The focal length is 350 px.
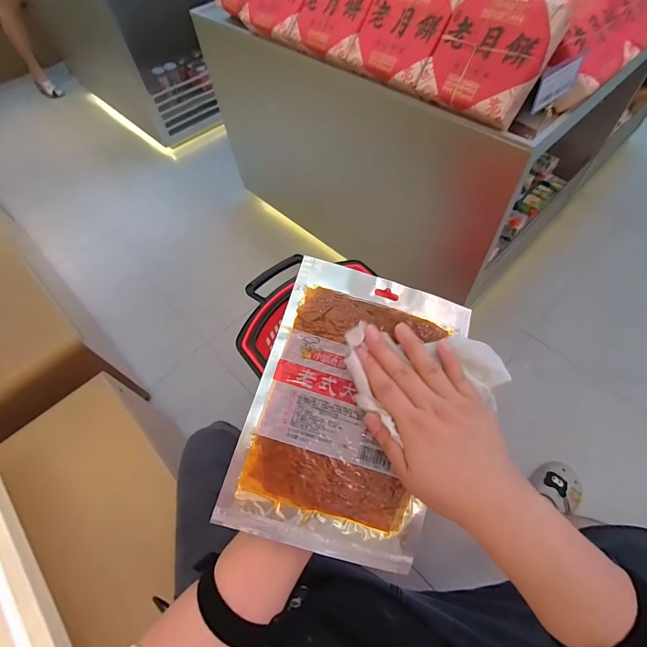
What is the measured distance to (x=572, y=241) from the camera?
1.338 metres

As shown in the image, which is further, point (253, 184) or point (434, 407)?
point (253, 184)

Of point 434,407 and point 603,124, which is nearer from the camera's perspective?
point 434,407

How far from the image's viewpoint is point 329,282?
35.3 centimetres

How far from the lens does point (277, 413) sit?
32.4cm

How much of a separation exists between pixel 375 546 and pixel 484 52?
770 mm

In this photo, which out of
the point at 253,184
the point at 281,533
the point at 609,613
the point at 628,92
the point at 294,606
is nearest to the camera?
the point at 609,613

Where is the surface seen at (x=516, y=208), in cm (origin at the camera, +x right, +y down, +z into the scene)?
(67.4, -40.1, 119.9)

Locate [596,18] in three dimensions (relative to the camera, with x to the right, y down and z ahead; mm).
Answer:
(519, -579, 637)

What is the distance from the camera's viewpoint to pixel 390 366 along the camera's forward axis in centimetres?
31.7

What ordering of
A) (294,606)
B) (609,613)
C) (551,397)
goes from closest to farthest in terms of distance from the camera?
(609,613) < (294,606) < (551,397)

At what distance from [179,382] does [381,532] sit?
1.046 meters

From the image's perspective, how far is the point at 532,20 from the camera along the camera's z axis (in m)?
0.558

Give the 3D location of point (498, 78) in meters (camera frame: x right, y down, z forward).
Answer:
(0.308, -0.431, 0.598)

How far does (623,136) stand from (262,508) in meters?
2.157

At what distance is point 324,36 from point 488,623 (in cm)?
108.0

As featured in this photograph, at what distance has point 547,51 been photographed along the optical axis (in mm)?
577

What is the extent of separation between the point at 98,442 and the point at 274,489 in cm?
61.4

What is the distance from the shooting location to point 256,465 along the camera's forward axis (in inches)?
12.38

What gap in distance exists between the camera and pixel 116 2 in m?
1.339

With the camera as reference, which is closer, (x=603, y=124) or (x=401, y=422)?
(x=401, y=422)

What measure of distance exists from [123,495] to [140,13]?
70.66 inches

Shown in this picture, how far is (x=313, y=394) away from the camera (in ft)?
1.082
